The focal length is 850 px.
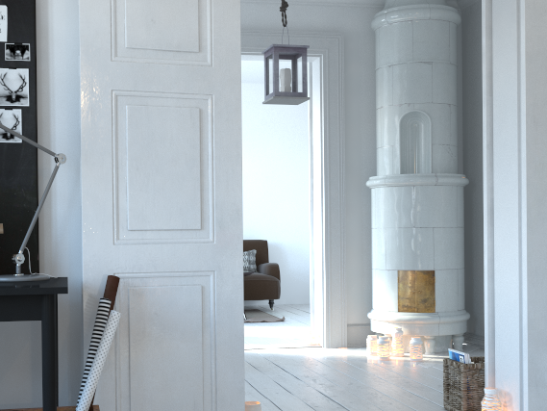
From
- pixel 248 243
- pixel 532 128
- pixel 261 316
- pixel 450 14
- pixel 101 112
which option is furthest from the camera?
pixel 248 243

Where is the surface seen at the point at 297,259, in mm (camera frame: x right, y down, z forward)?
(304, 690, 10904)

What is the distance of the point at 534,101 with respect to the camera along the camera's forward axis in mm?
3839

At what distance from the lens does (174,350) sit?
339cm

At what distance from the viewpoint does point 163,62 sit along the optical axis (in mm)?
3415

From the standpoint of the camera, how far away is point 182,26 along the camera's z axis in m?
3.45

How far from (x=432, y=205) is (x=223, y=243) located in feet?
10.6

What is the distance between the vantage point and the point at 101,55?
3317 mm

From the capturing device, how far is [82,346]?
3.28 metres

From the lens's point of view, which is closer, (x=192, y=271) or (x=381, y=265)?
(x=192, y=271)

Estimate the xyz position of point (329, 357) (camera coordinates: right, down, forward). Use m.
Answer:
(0.41, 1.11, 6.24)

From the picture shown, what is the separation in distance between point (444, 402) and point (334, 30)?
3499 millimetres

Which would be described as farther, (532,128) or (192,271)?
(532,128)

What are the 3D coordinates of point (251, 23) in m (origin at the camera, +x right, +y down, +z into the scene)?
(-0.18, -1.43, 6.76)

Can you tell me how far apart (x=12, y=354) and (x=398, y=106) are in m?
3.97

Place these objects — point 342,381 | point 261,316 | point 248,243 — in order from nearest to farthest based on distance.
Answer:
point 342,381 < point 261,316 < point 248,243

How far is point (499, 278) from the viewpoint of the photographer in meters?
4.06

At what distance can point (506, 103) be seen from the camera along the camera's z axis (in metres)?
4.01

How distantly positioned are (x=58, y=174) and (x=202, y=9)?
89cm

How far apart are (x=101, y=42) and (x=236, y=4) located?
59cm

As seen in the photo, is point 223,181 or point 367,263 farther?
point 367,263

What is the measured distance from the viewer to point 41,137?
134 inches

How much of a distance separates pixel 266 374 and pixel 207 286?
2196 millimetres
